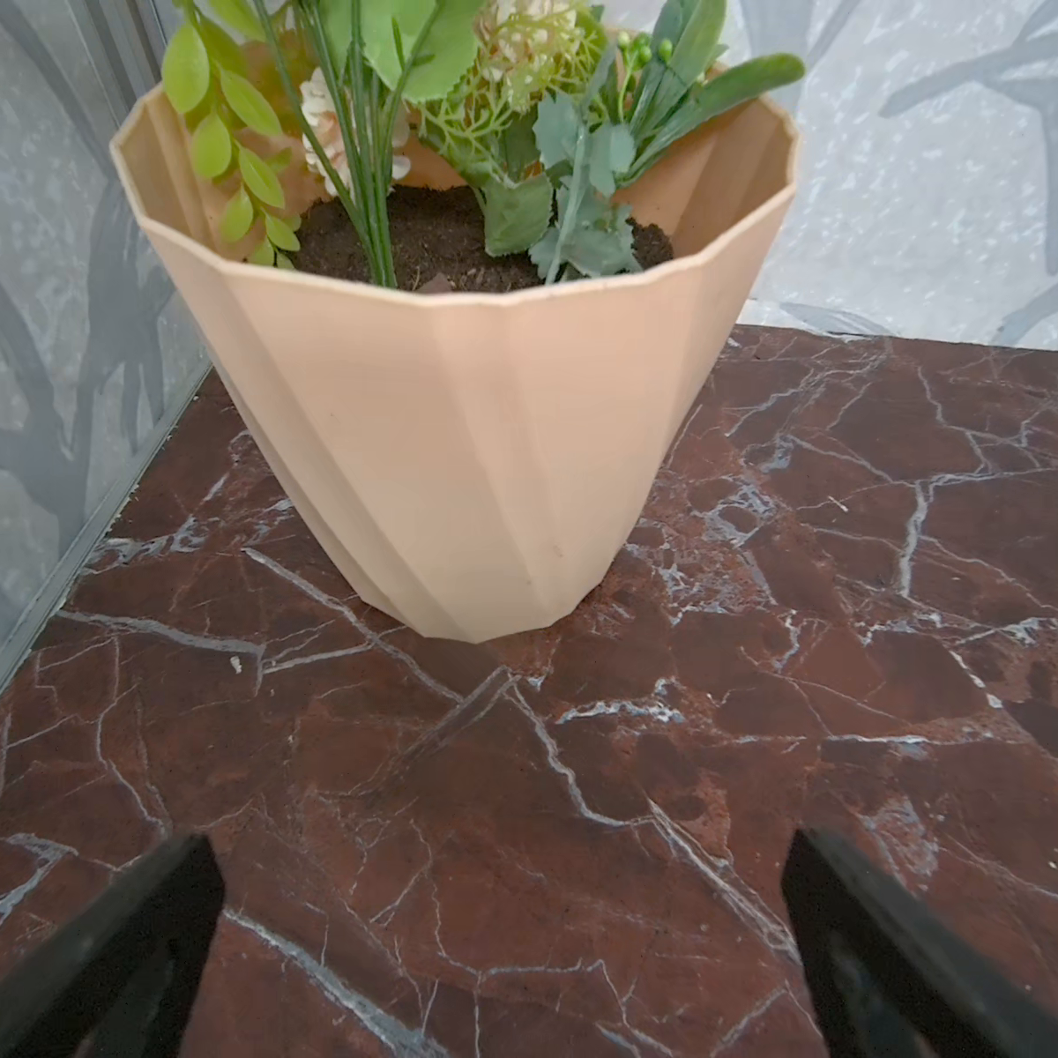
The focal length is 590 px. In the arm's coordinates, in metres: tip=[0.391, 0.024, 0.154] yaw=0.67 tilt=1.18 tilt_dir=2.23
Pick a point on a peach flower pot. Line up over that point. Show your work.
Peach flower pot: at (465, 428)
Spot straight below the gripper: (495, 971)
Error right in the image ≈ -0.009 m
Error up in the image ≈ 0.090 m
Image right, in the arm's axes = (cos(yaw), sin(yaw)) = (cos(0.67), sin(0.67)) = (0.784, 0.621)
Image up, in the arm's axes = (-sin(yaw), cos(yaw)) = (-0.621, 0.784)
Move = error right × image right + error up × image up = -0.009 × (0.784, 0.621) + 0.090 × (-0.621, 0.784) = (-0.063, 0.065) m
Goal = tip + move = (0.391, 0.024) + (-0.063, 0.065) = (0.328, 0.089) m
Distance to move = √((-0.063)² + 0.065²) = 0.091 m
Lined up before the move (within 0.02 m)? 0.091 ≥ 0.02, so no
